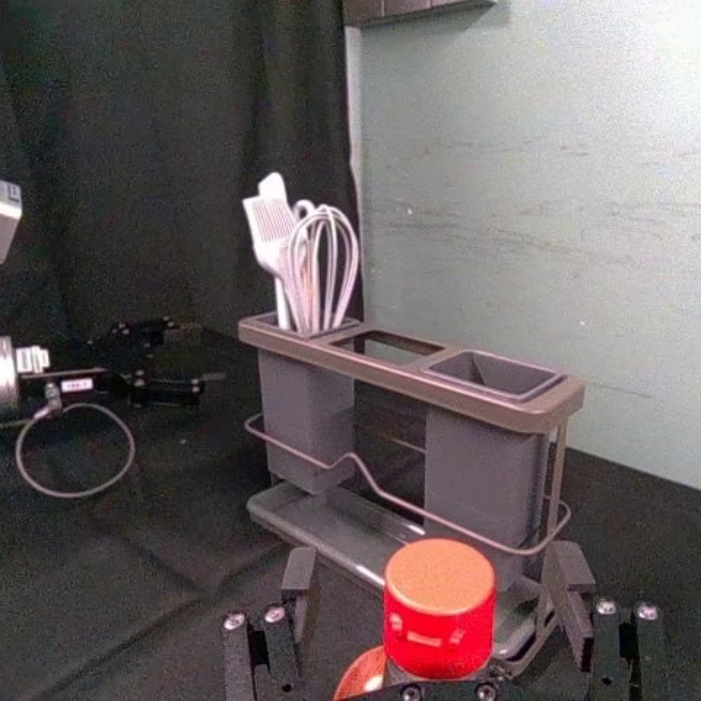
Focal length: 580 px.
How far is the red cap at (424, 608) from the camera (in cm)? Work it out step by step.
Physical span ≈ 2.7 cm
Edge pixels: (385, 607), (493, 610)
Apparent span = √((493 − 385)² + (610 − 607)²) = 108 px
Distance from the camera = focal length × physical span ÷ apparent span = 580 × 2.7 ÷ 108 = 14.5 cm
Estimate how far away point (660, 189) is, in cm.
72.6
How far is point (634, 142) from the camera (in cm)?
73.0
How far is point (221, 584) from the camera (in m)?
0.39
